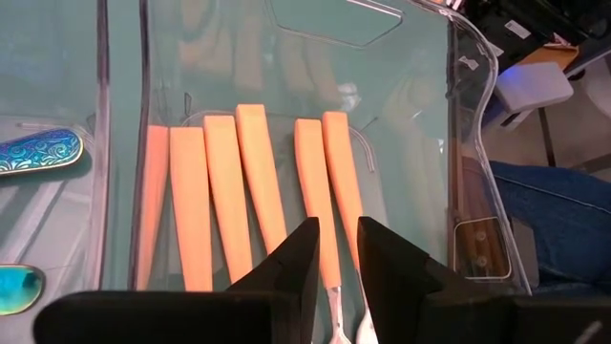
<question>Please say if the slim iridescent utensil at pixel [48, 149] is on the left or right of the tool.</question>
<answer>left</answer>
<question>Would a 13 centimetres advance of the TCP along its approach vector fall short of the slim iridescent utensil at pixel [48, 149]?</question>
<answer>no</answer>
